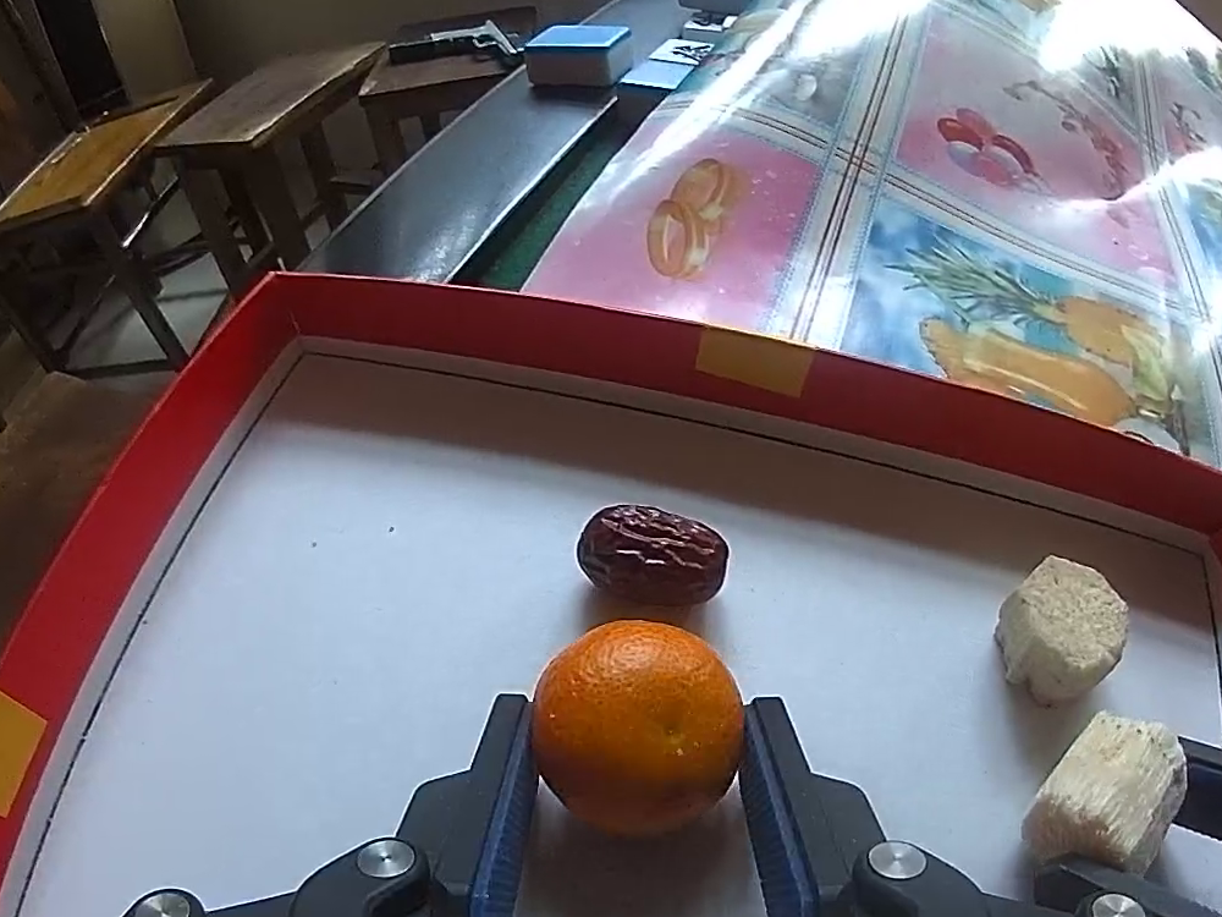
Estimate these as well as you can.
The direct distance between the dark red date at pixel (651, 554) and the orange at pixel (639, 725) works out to 4.1cm.
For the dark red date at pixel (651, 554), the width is 1.8cm.
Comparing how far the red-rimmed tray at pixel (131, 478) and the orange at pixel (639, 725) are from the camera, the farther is the red-rimmed tray.
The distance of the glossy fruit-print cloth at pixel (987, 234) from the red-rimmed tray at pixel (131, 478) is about 27.2cm.
